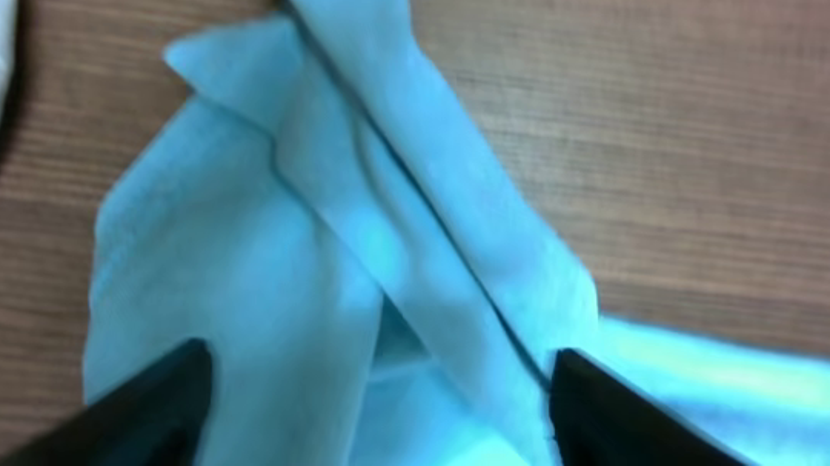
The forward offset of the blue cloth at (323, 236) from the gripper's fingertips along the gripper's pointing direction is 5 cm.
